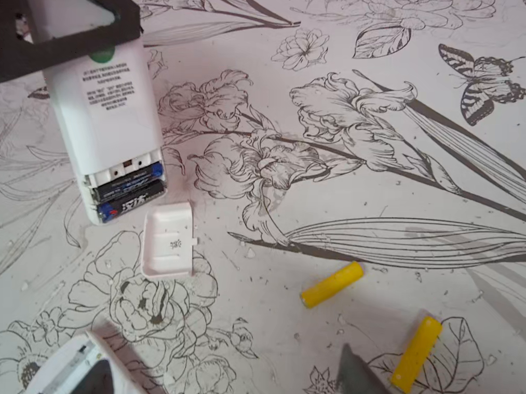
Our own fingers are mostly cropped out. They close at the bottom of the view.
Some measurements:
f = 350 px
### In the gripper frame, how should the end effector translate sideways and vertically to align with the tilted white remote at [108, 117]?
6 cm left, then 3 cm up

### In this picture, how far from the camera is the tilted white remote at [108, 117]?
about 19 cm

